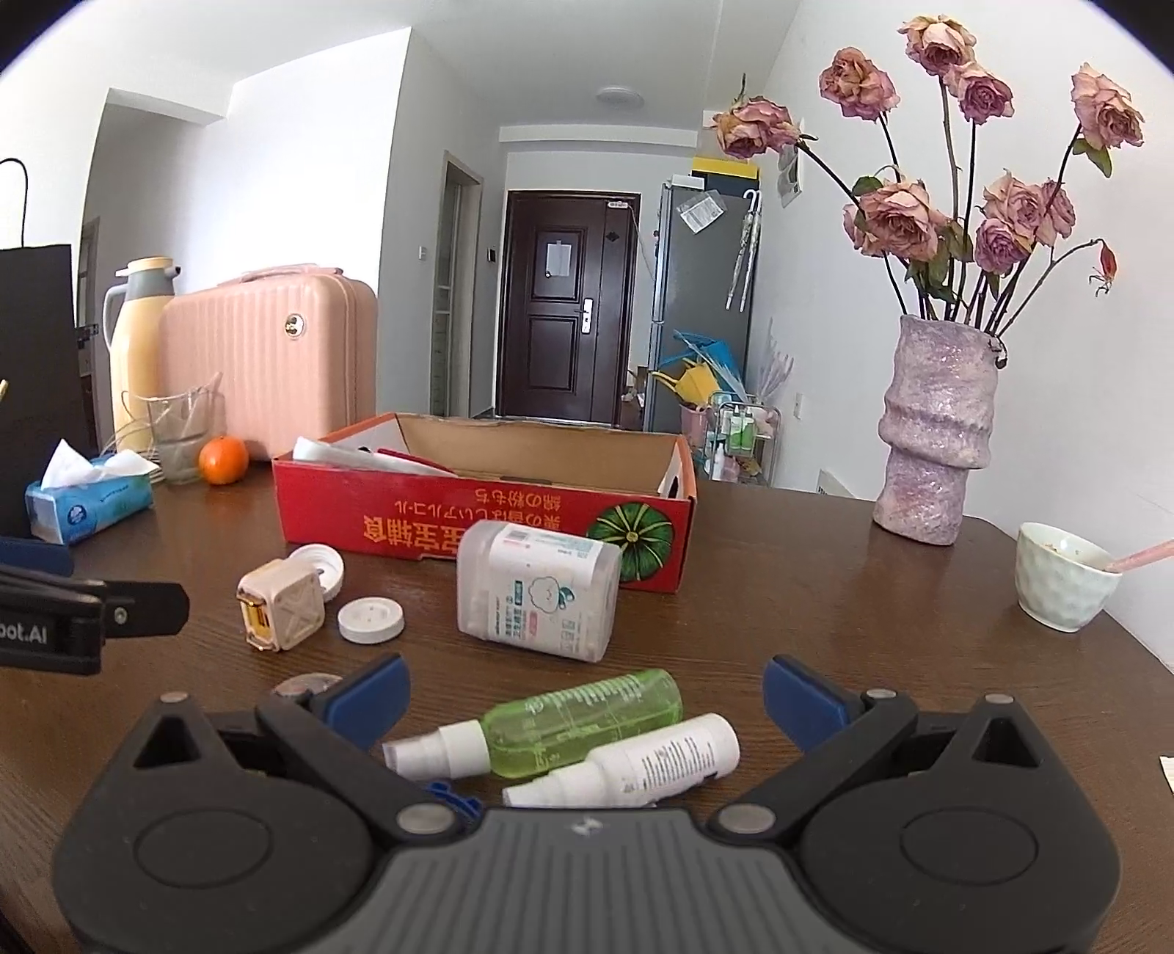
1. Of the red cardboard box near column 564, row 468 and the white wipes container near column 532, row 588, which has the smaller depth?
the white wipes container
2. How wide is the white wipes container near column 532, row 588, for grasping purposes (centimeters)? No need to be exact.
8cm
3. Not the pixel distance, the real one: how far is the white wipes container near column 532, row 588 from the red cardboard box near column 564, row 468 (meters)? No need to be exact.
0.32m
